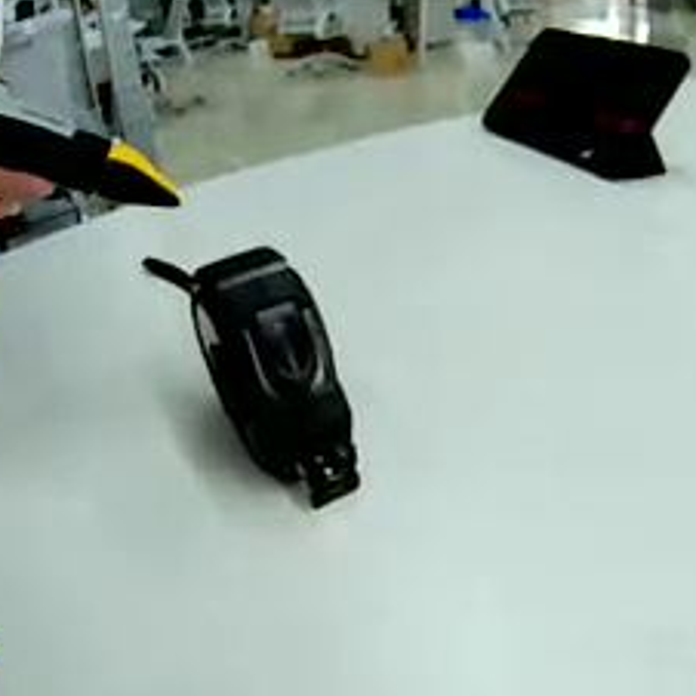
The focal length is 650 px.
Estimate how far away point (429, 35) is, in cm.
446.6
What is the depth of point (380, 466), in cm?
28.1
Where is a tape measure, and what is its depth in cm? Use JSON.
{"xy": [278, 352], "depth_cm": 25.6}
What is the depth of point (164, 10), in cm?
502.6
